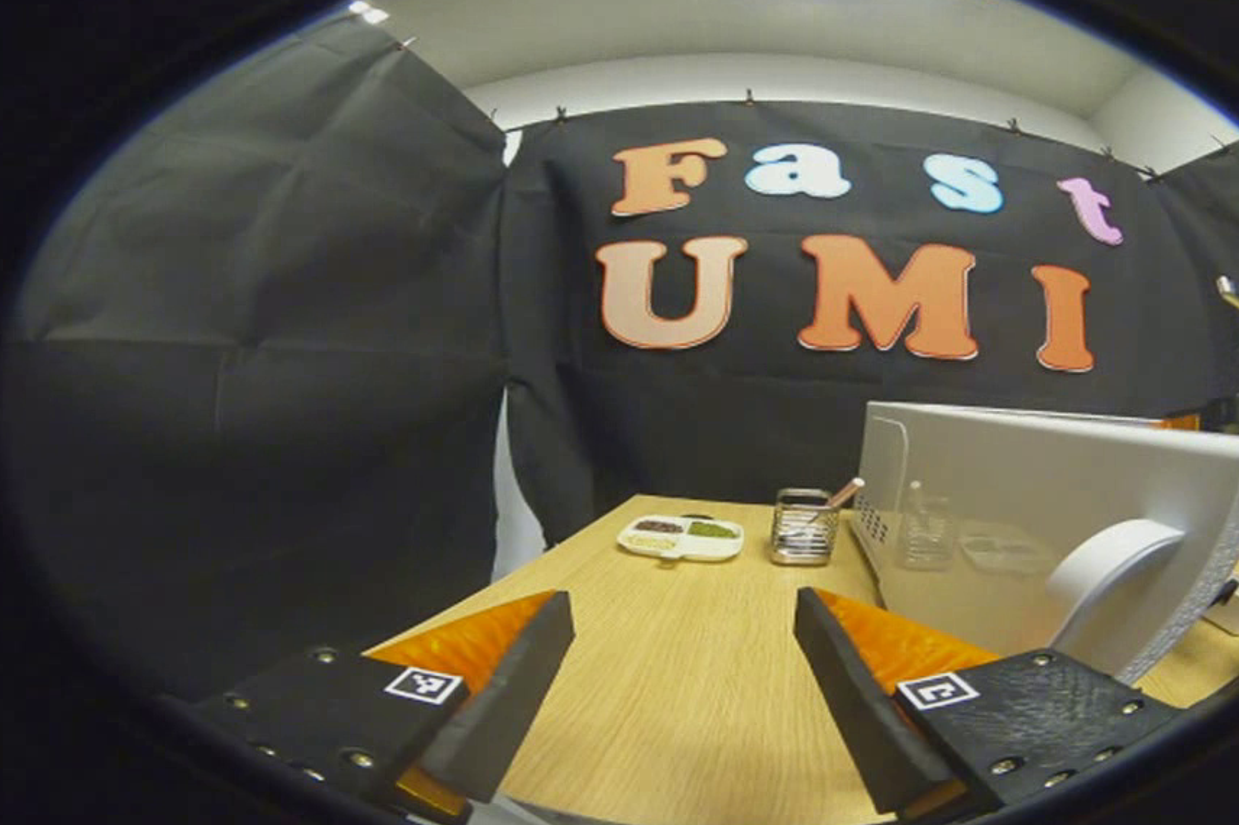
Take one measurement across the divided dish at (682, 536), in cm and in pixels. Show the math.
True size ~ 17.4 cm
Opposite edges: (618, 536), (744, 540)
Size in pixels = sqrt((744 - 618)**2 + (540 - 536)**2) = 126 px
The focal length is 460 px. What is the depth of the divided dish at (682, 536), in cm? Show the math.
Depth = focal length * true size / size in pixels = 460 * 17.4 / 126 = 63.5 cm
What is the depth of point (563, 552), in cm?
55.7
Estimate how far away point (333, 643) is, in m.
0.57
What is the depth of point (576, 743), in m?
0.21
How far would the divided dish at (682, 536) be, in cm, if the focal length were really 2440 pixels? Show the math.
Depth = focal length * true size / size in pixels = 2440 * 17.4 / 126 = 337.0 cm
